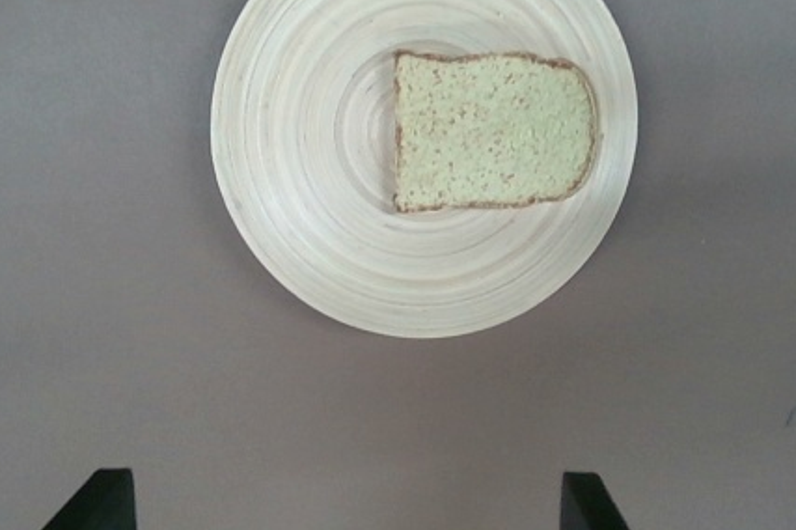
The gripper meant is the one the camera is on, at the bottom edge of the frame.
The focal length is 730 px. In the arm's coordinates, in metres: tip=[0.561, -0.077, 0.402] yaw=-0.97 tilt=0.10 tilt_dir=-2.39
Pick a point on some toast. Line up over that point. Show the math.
Toast: at (494, 133)
Going straight down, the gripper lands at: (371, 224)
Gap right in the picture ~ 0.090 m
Gap up in the picture ~ 0.068 m
Picture right, in the arm's axes = (cos(yaw), sin(yaw)) = (cos(-0.97), sin(-0.97)) = (0.565, -0.825)
Picture up, in the arm's axes = (-sin(yaw), cos(yaw)) = (0.825, 0.565)
Move = gap right * picture right + gap up * picture up = 0.090 * (0.565, -0.825) + 0.068 * (0.825, 0.565) = (0.107, -0.036) m
Goal = tip + move = (0.561, -0.077) + (0.107, -0.036) = (0.668, -0.113) m
Length of the move = sqrt(0.107**2 + (-0.036)**2) = 0.113 m
Lined up before moving (within 0.02 m)? 0.113 >= 0.02, so no
